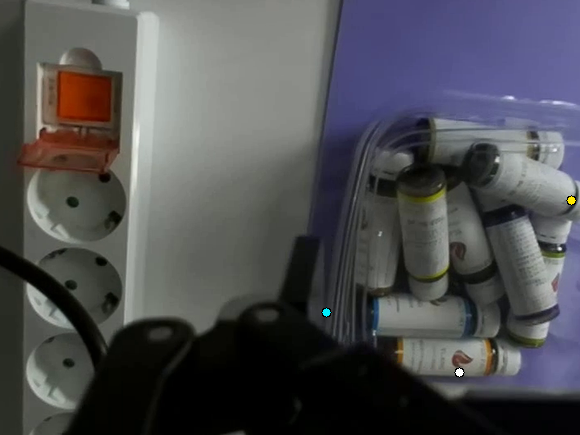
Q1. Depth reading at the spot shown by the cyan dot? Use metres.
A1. 0.348 meters or so.

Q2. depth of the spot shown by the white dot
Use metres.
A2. The spot shown by the white dot sits about 0.334 meters away.

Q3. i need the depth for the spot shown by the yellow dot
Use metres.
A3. Roughly 0.293 meters.

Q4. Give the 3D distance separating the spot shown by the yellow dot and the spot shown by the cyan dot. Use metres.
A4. I'd say 0.148 meters.

